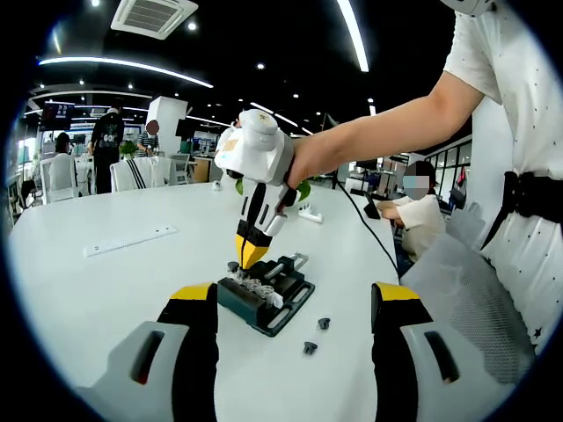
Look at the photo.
the vise near (263, 297) camera distance: 23.2 cm
the spot at pixel (299, 316) distance to camera: 25.4 cm
the spot at pixel (317, 226) vs the spot at pixel (431, 183) nearer: the spot at pixel (317, 226)
farther-by the spot at pixel (387, 170) vs the spot at pixel (143, 230): 499.6 cm
